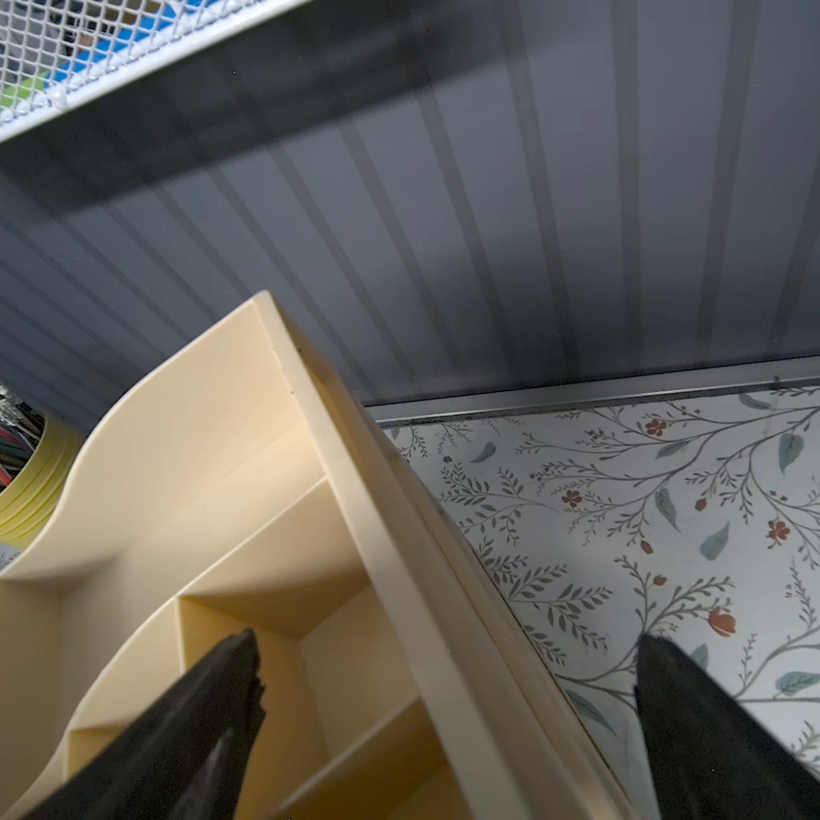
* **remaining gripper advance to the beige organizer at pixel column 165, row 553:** 3 in
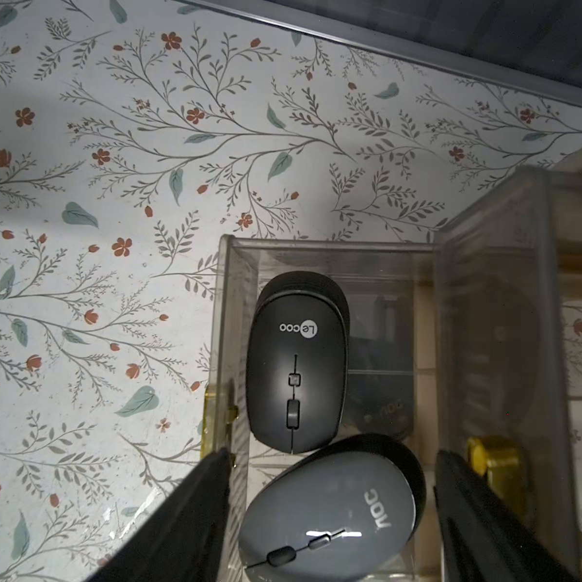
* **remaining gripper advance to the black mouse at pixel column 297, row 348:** 3 in
